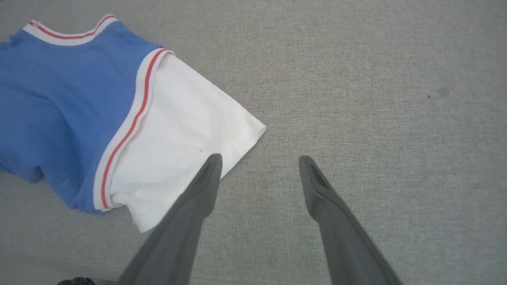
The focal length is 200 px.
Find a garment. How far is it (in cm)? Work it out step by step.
Pixel: (120, 120)
Opposite edges: (63, 199), (158, 45)
Size in the image = √((158 - 63)² + (199 - 45)²) = 181 px
Physical size ≈ 16.0 cm
Depth = focal length × physical size / size in the image = 200 × 16.0 / 181 = 17.7 cm
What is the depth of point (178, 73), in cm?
17.6
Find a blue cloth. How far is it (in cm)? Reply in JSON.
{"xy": [67, 84], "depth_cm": 19.2}
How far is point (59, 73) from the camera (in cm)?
19.7
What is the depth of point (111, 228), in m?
0.17
